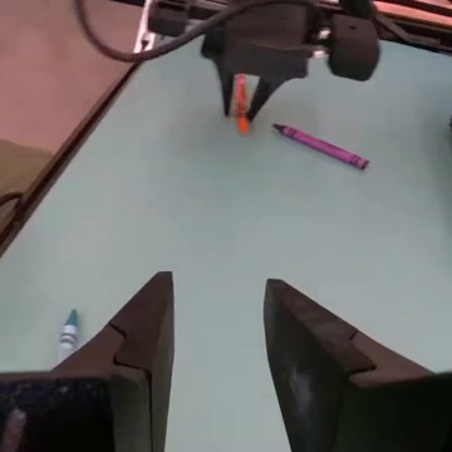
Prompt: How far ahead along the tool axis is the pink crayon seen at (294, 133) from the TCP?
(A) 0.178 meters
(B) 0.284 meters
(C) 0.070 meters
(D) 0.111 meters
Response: B

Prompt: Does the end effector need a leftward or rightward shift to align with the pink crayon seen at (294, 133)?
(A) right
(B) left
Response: A

